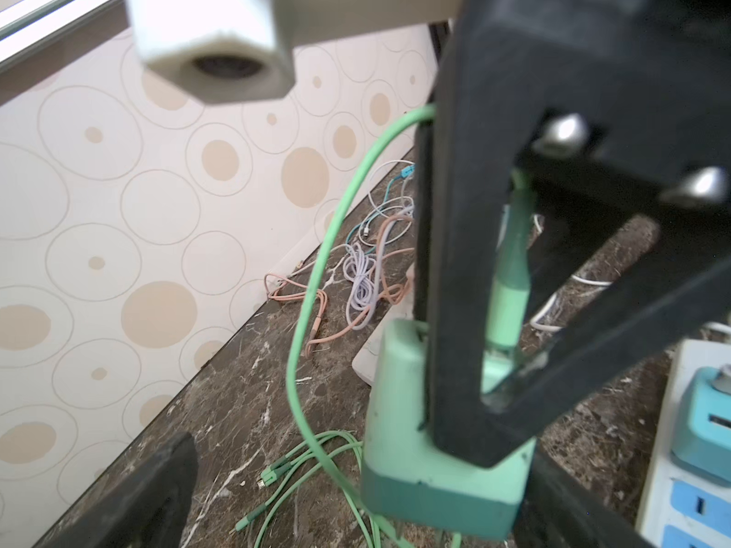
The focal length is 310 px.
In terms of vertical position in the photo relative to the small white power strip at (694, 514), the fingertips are further up.
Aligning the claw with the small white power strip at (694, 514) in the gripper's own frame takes 7 inches right and 4 inches down.
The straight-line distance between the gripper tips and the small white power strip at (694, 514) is 8 inches.
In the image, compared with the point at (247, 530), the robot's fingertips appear higher.
